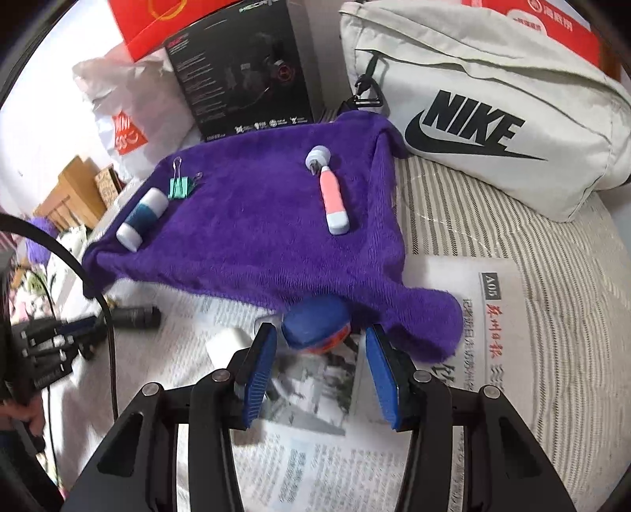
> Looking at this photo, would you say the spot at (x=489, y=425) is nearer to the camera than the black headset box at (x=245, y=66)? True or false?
true
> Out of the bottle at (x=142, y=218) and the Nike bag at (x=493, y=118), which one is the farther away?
the bottle
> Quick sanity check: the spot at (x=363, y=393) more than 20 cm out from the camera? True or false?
false
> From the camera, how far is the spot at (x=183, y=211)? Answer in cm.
25 cm
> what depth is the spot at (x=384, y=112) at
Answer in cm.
21 cm
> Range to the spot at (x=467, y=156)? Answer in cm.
18 cm
